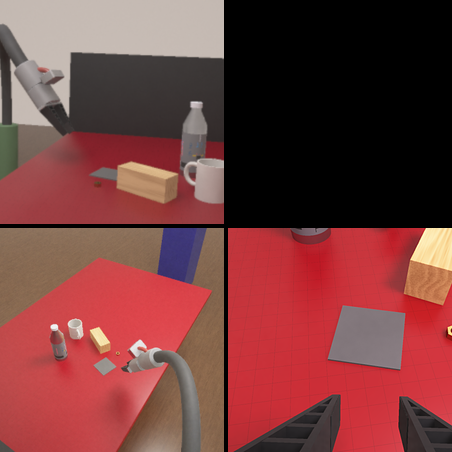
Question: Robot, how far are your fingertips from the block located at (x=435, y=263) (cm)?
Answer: ~19.9 centimeters

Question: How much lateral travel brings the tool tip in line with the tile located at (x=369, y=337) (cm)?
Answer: left 0.2 centimeters

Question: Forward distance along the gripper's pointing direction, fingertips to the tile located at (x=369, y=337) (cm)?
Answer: ~14.5 centimeters

